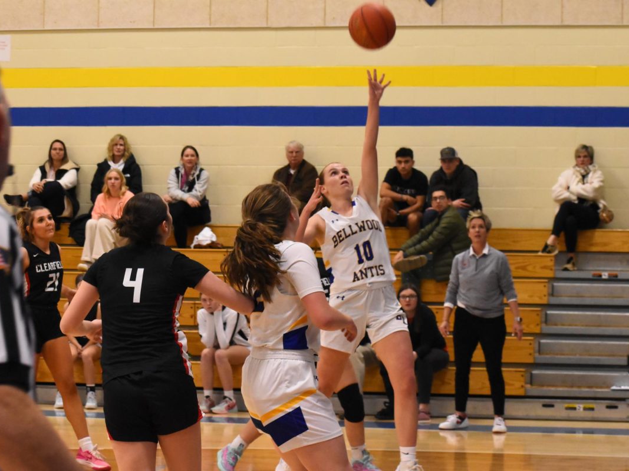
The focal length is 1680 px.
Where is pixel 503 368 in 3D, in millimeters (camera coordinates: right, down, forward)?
(2035, 1436, 18063)

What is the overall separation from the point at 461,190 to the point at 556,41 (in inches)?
110

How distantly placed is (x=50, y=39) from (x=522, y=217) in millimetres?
7312

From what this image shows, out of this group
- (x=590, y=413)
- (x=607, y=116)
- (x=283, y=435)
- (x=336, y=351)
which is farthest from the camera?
(x=607, y=116)

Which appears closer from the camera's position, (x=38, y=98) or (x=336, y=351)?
(x=336, y=351)

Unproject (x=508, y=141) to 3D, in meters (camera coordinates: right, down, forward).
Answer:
(2.60, -1.26, 22.55)

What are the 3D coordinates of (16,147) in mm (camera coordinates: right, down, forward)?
(-4326, -1278, 24312)

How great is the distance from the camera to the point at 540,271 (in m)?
20.1

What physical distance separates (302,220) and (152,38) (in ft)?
46.1

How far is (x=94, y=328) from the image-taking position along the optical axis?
8.00 meters

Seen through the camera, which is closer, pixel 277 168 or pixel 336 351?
pixel 336 351

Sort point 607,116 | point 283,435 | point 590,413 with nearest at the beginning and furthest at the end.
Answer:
point 283,435 < point 590,413 < point 607,116

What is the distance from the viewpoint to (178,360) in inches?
283

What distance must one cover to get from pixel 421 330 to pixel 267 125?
22.8 feet

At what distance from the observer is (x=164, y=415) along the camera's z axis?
22.6ft

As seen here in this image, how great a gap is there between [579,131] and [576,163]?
736 mm

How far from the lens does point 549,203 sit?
22478 millimetres

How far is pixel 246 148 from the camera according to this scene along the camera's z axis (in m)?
23.4

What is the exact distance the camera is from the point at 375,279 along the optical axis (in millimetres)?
10870

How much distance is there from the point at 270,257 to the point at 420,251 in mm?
12248

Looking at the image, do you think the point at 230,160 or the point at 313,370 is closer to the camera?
the point at 313,370

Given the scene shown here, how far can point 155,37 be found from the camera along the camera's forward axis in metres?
23.8

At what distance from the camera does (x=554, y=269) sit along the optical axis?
20382mm
